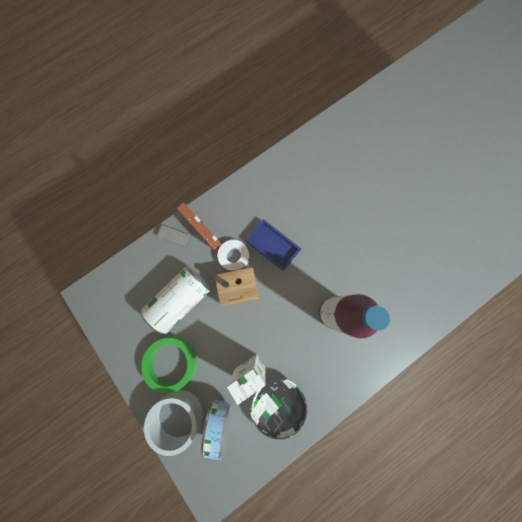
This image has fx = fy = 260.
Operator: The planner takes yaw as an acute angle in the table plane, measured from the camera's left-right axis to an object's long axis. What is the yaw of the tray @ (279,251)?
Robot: 39 deg.
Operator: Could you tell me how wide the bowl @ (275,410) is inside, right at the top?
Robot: 10 cm.
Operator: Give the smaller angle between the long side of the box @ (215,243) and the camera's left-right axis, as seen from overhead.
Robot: 48 deg.
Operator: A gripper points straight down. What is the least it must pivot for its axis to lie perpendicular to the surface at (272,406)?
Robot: 0 deg.
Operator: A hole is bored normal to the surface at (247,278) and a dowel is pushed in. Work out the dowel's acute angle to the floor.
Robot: 90 deg.
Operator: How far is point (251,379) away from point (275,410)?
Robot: 15 cm.
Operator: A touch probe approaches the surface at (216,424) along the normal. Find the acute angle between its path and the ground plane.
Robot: 59 deg.
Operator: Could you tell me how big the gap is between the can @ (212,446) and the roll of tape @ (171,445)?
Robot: 2 cm.
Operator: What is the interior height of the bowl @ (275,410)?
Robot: 2 cm.
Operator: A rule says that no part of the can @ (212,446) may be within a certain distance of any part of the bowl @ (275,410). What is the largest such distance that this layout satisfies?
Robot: 4 cm.
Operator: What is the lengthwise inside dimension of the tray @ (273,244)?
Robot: 9 cm.
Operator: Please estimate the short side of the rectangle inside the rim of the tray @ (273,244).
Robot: 5 cm.
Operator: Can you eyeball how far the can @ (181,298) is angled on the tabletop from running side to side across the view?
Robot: 45 deg.
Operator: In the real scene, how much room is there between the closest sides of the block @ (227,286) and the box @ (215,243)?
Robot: 6 cm.
